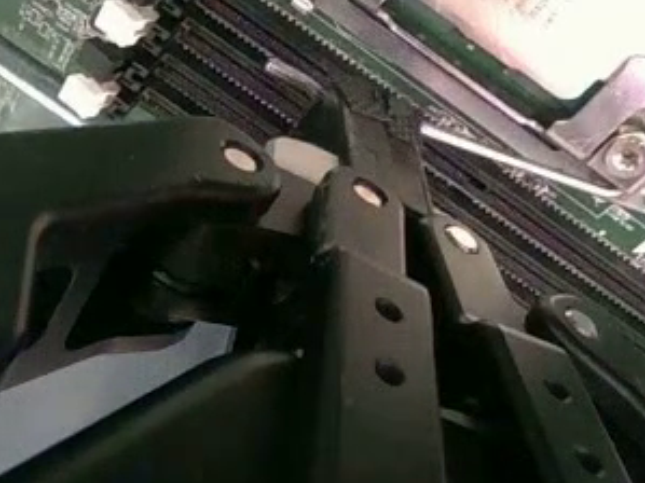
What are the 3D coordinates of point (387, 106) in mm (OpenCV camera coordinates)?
(12, -24, 153)

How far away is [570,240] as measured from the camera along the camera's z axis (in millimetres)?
181

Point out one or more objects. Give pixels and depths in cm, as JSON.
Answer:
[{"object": "thin silvery locking lever", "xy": [533, 160], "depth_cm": 17.4}]

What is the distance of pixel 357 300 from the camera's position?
0.301ft

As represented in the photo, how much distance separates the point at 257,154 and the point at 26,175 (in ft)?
0.115

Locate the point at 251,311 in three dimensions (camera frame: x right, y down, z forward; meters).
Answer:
(-0.009, 0.009, 0.114)

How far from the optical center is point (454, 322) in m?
0.107

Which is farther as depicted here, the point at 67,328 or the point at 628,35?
the point at 628,35

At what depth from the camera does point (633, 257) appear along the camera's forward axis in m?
0.182

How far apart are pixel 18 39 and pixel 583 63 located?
123mm

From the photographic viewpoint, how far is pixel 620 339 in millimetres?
120

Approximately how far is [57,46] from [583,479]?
15.2 cm

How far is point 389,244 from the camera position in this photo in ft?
0.365

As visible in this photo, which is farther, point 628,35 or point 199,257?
point 628,35

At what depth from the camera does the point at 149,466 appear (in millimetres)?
70

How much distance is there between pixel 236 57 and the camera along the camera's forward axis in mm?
175

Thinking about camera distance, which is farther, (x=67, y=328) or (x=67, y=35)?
(x=67, y=35)

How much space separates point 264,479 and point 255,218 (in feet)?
0.140
